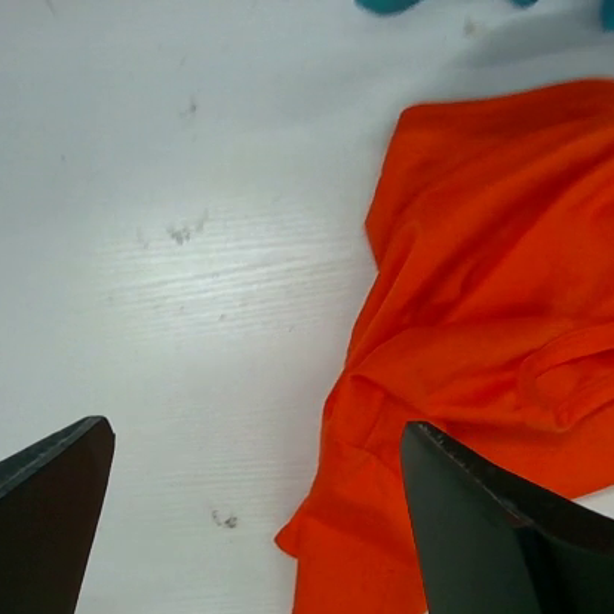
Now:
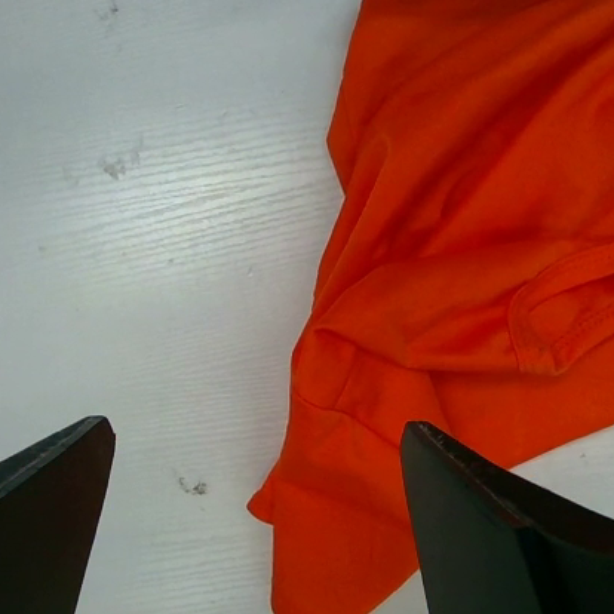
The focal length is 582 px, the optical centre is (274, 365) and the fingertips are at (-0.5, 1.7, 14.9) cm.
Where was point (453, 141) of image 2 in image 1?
[472, 231]
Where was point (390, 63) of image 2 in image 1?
[421, 165]
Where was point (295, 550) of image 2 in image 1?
[317, 583]
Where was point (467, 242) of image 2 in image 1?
[482, 315]
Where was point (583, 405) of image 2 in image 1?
[581, 466]
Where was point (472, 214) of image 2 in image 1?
[486, 292]
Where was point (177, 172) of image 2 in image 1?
[234, 242]
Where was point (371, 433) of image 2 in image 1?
[393, 473]
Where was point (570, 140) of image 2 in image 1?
[572, 236]
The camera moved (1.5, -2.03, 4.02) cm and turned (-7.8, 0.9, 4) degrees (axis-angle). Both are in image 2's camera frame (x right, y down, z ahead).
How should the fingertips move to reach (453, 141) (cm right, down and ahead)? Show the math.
Match in image 1: (472, 231)
Lens distortion: small, but the parallax is too slight for a reliable depth
Depth ≈ 27.0 cm
Right of the camera = (x − centre x) × depth / focal length = (453 − 274) × 27.0 / 582 = 8.3 cm
Down from the camera = (y − centre y) × depth / focal length = (141 − 365) × 27.0 / 582 = -10.4 cm
Offset = (right, down, depth) − fingertips = (8.3, -10.4, 27.0) − (-0.5, 1.7, 14.9) = (8.8, -12.1, 12.1) cm
If I closed now, would that point be between the fingertips? no
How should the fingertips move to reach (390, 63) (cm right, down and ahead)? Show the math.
Match in image 1: (421, 165)
Lens distortion: small
Corrected for the turn = (421, 165) rotated by (7.8, -0.9, -4) degrees = (402, 62)
Shift in x = 402 − 390 = 12 px
Pixels from centre = 402 − 274 = 128 px
Depth = (focal length × move right − pixels from centre × move ahead) / shift = (582 × 1.5 − 128 × 4.02) / 12 = (873 − 514.56) / 12 = 358.44 / 12 = 29.9 cm
Right of the camera ≈ 6.0 cm
Down from the camera ≈ -15.8 cm
Offset = (right, down, depth) − fingertips = (6.0, -15.8, 29.9) − (-0.5, 1.7, 14.9) = (6.5, -17.5, 15.0) cm
If I closed now, would that point be between the fingertips? no
